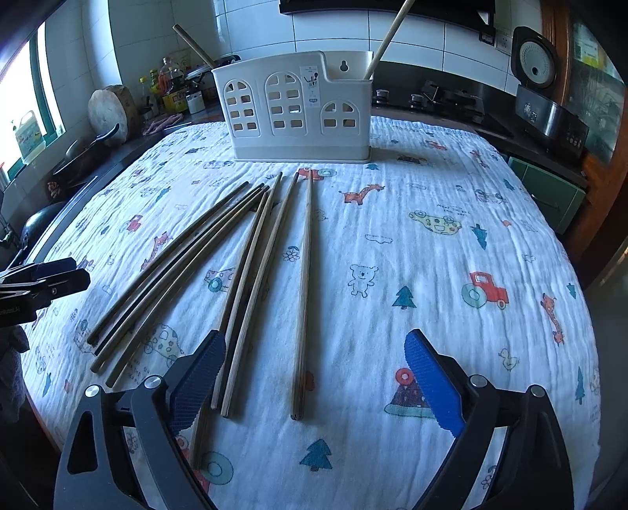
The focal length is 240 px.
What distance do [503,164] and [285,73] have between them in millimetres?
368

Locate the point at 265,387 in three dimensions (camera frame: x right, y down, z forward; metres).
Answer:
(-0.027, 0.068, 0.122)

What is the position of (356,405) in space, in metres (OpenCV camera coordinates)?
(0.023, 0.074, 0.112)

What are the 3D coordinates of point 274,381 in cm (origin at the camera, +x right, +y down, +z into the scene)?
(-2.2, 6.4, 12.5)

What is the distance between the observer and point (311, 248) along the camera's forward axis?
185mm

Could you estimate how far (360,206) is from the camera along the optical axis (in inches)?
8.43

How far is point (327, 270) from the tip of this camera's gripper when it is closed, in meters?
0.054

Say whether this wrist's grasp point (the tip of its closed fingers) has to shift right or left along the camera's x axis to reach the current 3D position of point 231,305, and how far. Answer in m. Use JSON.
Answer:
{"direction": "left", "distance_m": 0.056}

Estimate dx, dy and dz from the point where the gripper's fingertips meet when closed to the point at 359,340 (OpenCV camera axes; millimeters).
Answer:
(26, 7, 7)

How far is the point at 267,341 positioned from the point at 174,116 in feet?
2.982

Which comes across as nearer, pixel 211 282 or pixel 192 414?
pixel 192 414

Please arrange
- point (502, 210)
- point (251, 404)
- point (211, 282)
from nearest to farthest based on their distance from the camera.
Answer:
point (251, 404) < point (211, 282) < point (502, 210)

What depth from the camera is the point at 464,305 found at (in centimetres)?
14.3

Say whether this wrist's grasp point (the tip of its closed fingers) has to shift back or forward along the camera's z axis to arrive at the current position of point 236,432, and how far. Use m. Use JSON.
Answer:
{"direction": "back", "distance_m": 0.024}

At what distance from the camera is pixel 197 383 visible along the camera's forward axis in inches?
2.95

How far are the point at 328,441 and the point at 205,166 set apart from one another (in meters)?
0.361

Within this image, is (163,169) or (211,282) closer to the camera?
(211,282)

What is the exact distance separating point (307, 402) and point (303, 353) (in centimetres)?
2.9

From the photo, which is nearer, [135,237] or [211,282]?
[211,282]

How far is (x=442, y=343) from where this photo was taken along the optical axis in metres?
0.129

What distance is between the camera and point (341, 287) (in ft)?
0.529

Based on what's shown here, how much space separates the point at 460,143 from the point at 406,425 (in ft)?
1.422

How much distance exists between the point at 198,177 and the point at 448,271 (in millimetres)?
315

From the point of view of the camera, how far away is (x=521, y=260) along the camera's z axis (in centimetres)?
16.0

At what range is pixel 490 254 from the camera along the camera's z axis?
0.168 metres

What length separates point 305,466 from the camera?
3.64 inches

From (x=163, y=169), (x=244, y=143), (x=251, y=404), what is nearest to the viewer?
(x=251, y=404)
